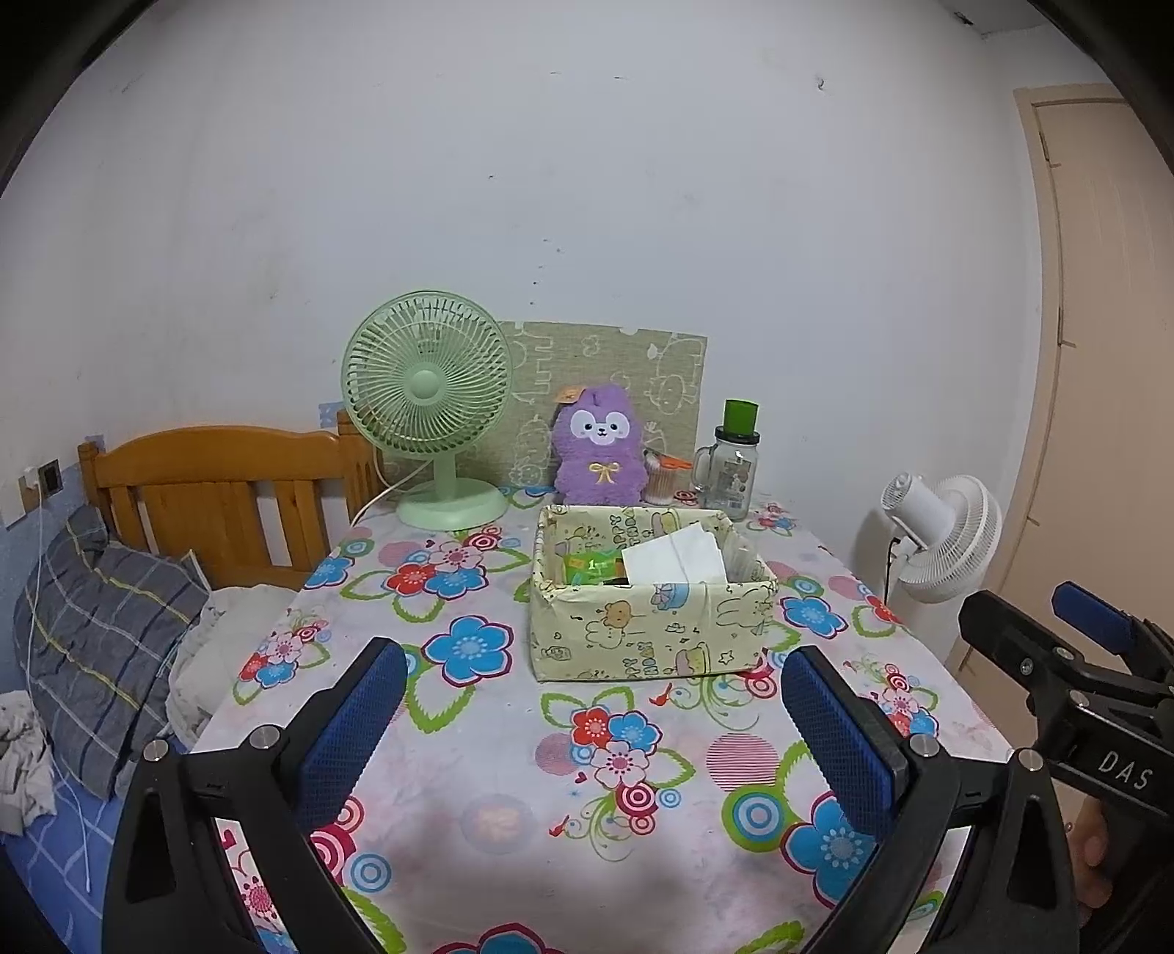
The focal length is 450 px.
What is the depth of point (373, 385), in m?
0.487
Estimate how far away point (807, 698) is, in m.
0.094
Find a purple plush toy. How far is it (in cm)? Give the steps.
Pixel: (596, 432)
Endpoints: (555, 448), (641, 443)
Size in pixels = √((641 - 555)² + (448 - 443)²) = 86 px
Actual size ≈ 13.4 cm
Distance from the camera = focal length × actual size / size in pixels = 450 × 13.4 / 86 = 70.1 cm
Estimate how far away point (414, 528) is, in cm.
60.9
